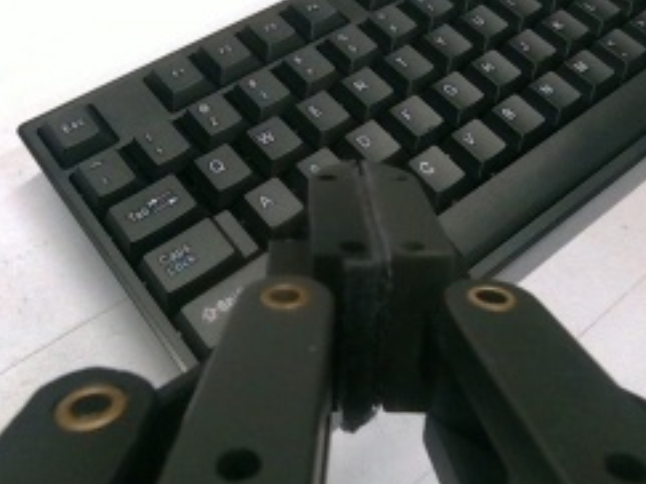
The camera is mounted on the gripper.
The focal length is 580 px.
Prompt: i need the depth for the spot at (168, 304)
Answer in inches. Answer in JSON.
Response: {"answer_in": 5.9}

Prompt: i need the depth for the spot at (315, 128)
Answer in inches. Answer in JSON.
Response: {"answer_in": 7.2}

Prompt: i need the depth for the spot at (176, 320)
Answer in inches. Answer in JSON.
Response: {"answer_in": 5.9}

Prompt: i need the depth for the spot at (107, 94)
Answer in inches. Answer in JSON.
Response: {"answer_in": 7.4}

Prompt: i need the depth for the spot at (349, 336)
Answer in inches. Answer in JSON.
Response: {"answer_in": 3.4}

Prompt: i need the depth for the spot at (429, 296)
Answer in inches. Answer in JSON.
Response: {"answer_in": 3.3}

